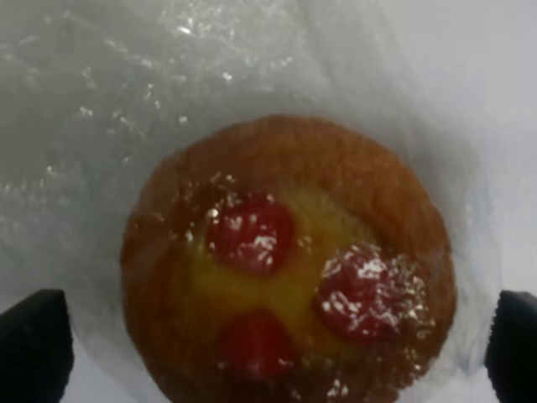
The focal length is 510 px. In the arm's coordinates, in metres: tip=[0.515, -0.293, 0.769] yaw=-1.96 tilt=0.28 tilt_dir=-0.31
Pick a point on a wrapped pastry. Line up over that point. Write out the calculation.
Wrapped pastry: at (289, 260)
Where the gripper would land: (280, 328)
Error right in the image ≈ 0.002 m
Error up in the image ≈ 0.019 m
Image right, in the arm's axes = (cos(yaw), sin(yaw)) = (cos(-1.96), sin(-1.96)) = (-0.379, -0.925)
Image up, in the arm's axes = (-sin(yaw), cos(yaw)) = (0.925, -0.379)
Move = error right × image right + error up × image up = 0.002 × (-0.379, -0.925) + 0.019 × (0.925, -0.379) = (0.017, -0.009) m
Goal = tip + move = (0.515, -0.293) + (0.017, -0.009) = (0.532, -0.302) m
Length of the move = √(0.017² + (-0.009)²) = 0.019 m
Lined up before moving (within 0.02 m)? 0.019 < 0.02, so yes
